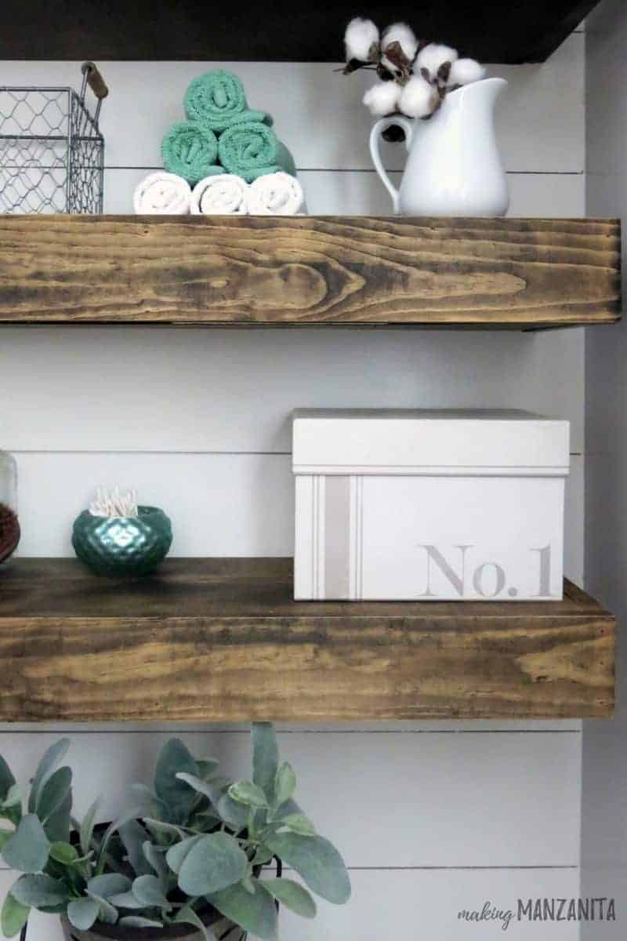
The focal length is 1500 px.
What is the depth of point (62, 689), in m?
1.480
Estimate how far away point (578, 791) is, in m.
1.806
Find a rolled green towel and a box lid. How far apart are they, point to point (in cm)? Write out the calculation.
Rolled green towel: pixel (219, 102), depth ≈ 157.5 cm
Box lid: pixel (429, 442), depth ≈ 152.9 cm
Difference across the image ≈ 41.9 cm
Depth difference = 157.5 - 152.9 = 4.6 cm
Total distance = √(difference across the image² + depth difference²) = √(41.9² + 4.6²) = 42.2 cm
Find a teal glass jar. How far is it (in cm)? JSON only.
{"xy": [122, 542], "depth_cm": 162.7}
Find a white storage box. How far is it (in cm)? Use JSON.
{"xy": [429, 504], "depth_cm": 153.4}
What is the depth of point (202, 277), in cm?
146.9
